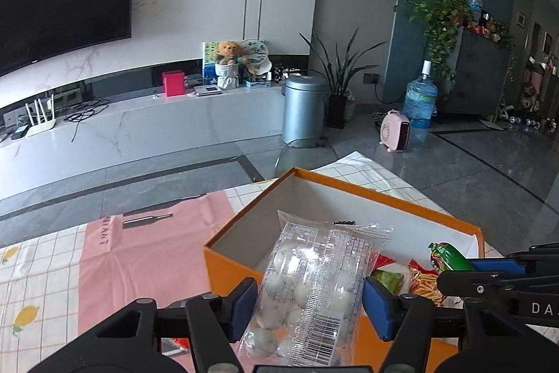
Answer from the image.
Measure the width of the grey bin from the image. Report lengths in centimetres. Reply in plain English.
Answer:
Roughly 22.8 centimeters.
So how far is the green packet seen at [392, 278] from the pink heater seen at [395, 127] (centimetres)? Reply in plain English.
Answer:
roughly 156.3 centimeters
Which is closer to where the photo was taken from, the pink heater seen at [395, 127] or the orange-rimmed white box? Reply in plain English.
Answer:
Closer: the orange-rimmed white box
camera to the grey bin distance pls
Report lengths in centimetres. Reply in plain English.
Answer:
Approximately 156.0 centimeters.
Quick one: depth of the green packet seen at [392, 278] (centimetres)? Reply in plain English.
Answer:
36.8 centimeters, roughly.
